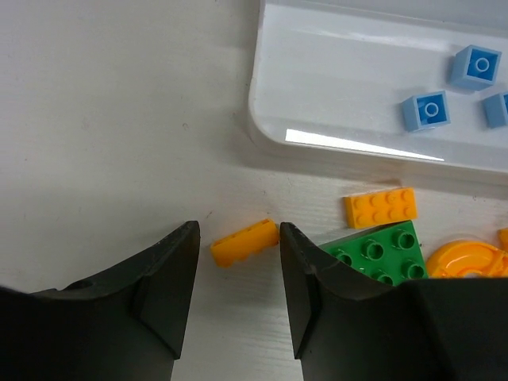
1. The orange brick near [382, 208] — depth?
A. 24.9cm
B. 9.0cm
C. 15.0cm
C
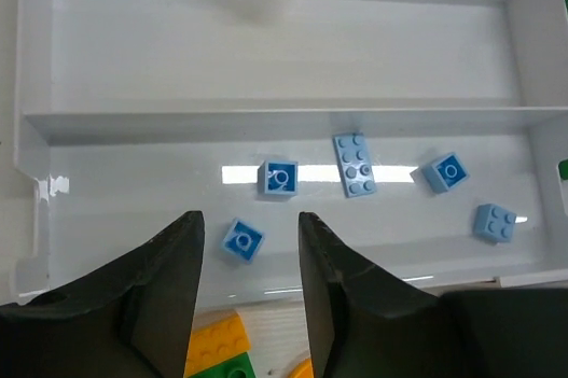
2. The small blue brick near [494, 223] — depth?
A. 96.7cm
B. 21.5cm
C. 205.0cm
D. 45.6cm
B
